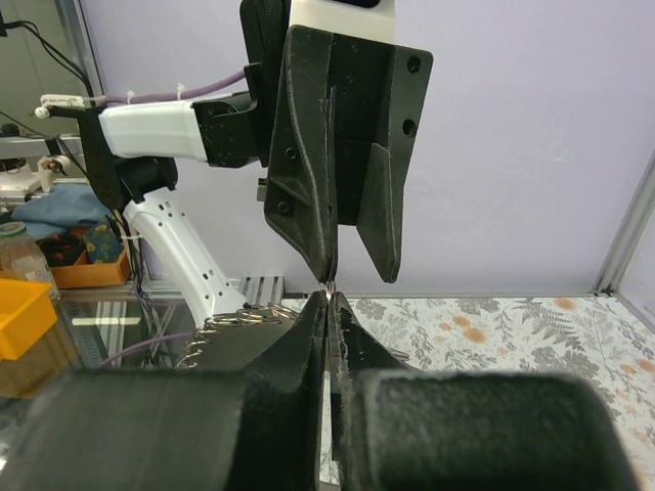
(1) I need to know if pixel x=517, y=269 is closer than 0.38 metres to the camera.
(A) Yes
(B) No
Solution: (B)
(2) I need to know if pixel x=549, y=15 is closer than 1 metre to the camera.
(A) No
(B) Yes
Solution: (B)
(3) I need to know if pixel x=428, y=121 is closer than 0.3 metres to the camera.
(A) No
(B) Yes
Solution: (A)
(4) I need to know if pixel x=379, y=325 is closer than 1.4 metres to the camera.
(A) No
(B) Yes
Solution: (B)
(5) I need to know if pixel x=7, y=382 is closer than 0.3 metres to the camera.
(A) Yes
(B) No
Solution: (B)
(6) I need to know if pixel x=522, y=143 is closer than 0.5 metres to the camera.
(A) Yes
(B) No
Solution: (B)
